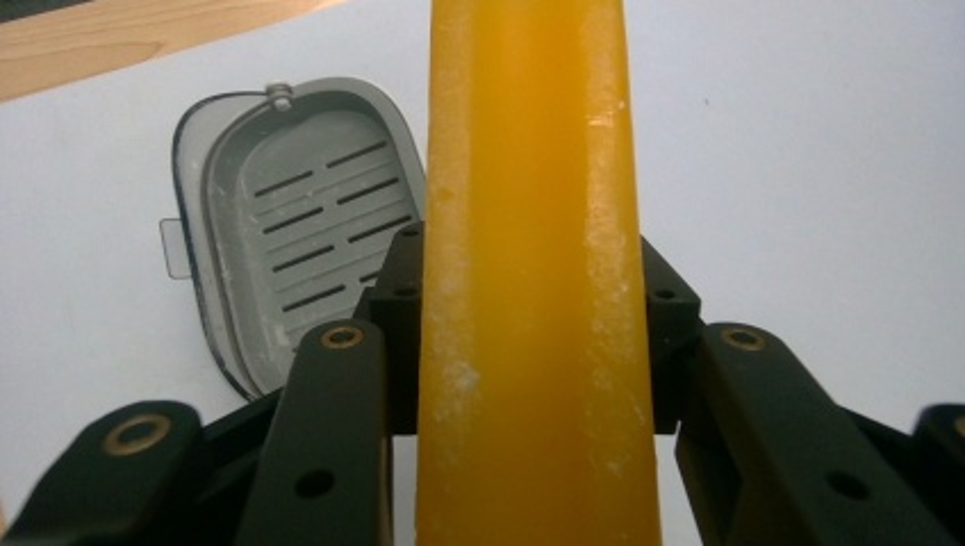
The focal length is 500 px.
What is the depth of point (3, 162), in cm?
21.0
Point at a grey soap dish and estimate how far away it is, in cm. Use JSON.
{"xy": [299, 176], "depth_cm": 19.3}
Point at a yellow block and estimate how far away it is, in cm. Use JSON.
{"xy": [538, 467], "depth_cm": 6.8}
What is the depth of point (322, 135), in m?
0.196
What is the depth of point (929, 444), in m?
0.061
